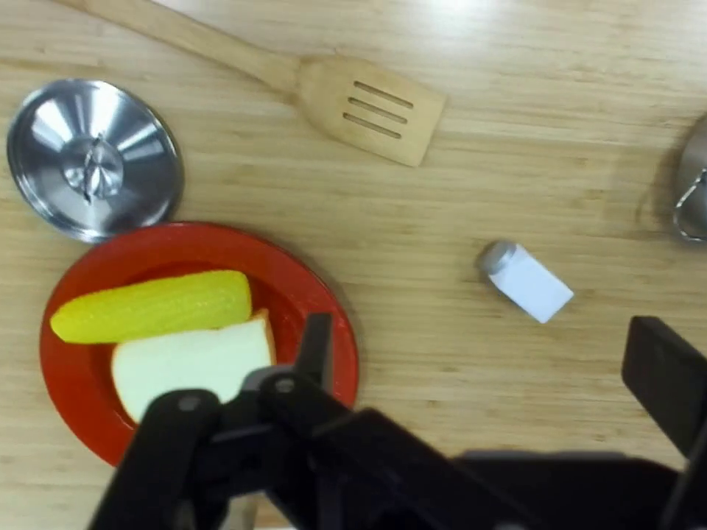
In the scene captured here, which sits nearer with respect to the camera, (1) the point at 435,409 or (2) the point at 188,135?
(2) the point at 188,135

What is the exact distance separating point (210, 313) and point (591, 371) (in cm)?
35.2

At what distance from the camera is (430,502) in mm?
74

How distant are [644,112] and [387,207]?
0.21m

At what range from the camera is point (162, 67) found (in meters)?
0.40

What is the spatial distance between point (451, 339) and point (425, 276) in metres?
0.07

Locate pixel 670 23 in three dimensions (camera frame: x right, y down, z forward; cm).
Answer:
(22.9, -17.5, 38.0)

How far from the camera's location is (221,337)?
45.0 centimetres

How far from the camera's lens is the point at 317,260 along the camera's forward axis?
45.7 centimetres

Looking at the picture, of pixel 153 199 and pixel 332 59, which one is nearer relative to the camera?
pixel 332 59

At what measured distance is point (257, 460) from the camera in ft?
0.38

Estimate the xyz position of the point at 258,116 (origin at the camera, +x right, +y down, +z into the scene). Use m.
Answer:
(-0.070, -0.111, 0.410)

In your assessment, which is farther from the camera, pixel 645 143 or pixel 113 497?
pixel 645 143

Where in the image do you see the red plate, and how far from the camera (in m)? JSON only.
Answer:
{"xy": [221, 246], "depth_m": 0.436}

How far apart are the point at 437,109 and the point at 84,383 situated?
0.38 m

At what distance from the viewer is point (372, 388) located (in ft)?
1.67

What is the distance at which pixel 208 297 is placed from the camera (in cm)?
42.3

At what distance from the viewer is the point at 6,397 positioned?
1.669 ft
